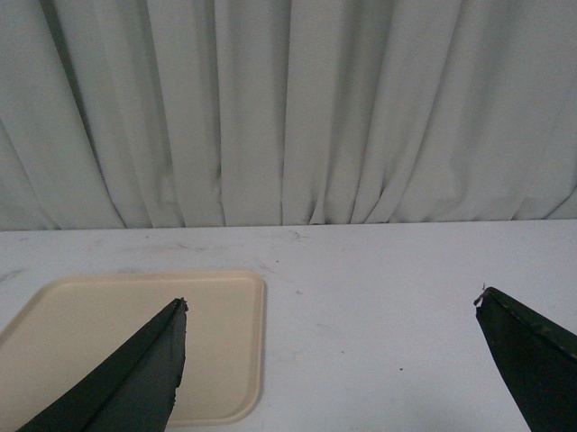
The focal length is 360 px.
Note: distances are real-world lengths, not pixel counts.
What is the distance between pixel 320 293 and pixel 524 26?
0.430 metres

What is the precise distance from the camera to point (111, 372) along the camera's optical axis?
0.071 m

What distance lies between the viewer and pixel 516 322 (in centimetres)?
8.3

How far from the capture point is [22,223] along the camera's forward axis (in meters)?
0.619

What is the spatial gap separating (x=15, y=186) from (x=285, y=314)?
47.8cm

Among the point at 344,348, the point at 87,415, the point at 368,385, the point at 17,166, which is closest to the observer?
the point at 87,415

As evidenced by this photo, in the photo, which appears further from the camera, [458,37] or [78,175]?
[78,175]

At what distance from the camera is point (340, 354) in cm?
40.0

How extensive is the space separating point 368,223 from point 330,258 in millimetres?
127

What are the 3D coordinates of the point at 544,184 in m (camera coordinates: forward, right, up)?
(0.593, 0.427, 0.061)

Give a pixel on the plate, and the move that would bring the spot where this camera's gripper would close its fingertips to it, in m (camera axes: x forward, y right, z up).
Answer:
(89, 314), offset (0.352, -0.261, -0.097)

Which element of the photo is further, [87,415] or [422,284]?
[422,284]

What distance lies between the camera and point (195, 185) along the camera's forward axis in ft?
1.860

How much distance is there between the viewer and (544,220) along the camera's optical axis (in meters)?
0.647

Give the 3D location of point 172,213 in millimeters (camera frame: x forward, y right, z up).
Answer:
(611, -199, 11)

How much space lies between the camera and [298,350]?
0.405m

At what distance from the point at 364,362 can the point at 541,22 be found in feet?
1.536

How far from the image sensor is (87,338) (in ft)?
1.370
